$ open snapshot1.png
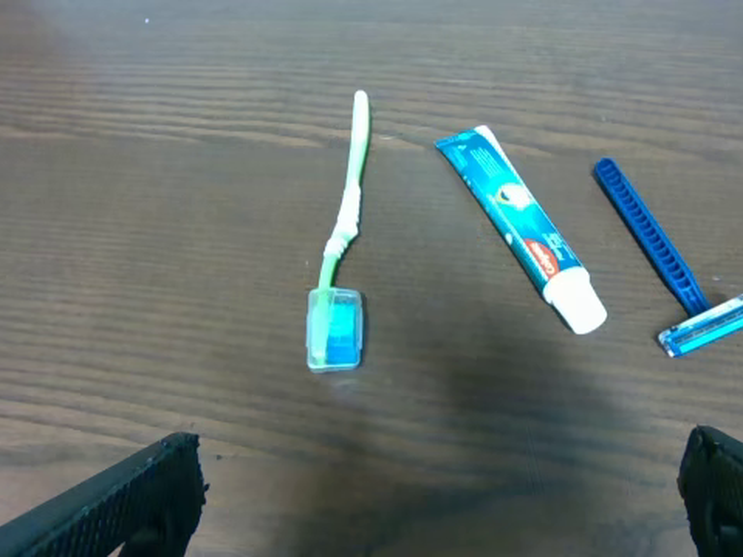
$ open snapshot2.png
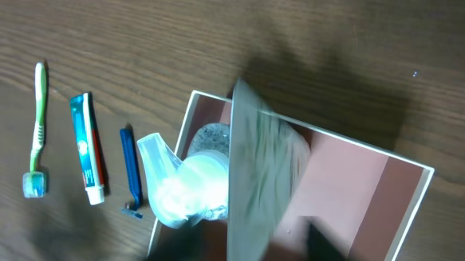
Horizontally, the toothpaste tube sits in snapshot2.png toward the left.
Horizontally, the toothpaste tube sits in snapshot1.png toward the right.
